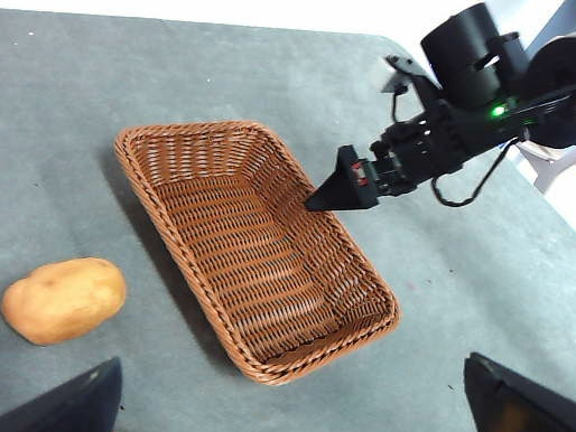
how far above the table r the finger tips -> I'd estimate 29.8 centimeters.
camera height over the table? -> The camera is at 40.8 centimeters.
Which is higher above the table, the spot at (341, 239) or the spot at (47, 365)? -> The spot at (341, 239) is higher.
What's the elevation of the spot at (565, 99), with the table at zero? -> Its height is 29.1 centimeters.
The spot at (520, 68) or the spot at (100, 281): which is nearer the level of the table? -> The spot at (100, 281) is lower.
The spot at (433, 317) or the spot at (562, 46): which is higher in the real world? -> The spot at (562, 46) is higher.
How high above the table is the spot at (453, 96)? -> Its height is 24.2 centimeters.
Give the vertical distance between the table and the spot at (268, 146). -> Its height is 5.6 centimeters.
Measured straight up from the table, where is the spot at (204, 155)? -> It's 3.3 centimeters up.
